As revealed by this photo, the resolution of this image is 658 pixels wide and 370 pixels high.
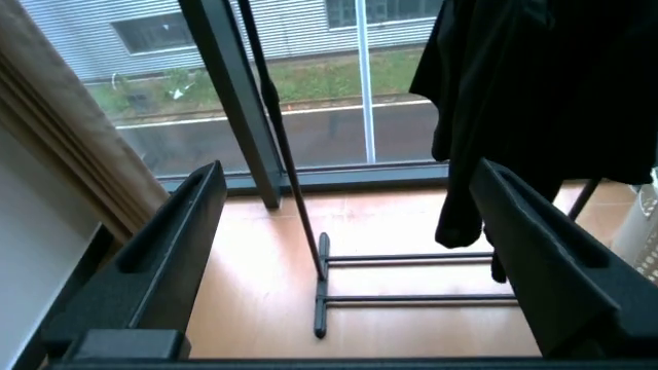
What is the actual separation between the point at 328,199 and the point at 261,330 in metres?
0.615

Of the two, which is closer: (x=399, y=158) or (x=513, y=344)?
(x=513, y=344)

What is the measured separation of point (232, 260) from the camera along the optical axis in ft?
4.560

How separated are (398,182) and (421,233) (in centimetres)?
26.9

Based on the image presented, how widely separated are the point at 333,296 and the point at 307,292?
0.103 metres

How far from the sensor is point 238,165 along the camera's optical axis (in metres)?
1.619

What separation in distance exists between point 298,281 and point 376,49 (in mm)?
901

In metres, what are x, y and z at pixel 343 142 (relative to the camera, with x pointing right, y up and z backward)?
(0.079, 0.190, -1.480)

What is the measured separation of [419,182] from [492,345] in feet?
2.275

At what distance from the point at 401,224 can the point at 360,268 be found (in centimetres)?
25.3

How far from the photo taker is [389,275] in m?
1.246

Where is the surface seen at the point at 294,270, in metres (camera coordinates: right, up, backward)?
(-0.125, -0.339, -1.317)

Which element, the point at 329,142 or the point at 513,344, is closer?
the point at 513,344

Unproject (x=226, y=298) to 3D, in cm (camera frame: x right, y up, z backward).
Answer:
(-38.4, -43.9, -128.2)

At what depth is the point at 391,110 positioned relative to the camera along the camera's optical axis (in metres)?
1.343

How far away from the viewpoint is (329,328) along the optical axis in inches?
45.54

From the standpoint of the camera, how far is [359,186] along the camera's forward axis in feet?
5.025

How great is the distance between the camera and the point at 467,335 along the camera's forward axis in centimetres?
104.7

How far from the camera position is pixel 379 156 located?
5.034ft

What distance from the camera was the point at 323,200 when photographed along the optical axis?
1527 millimetres
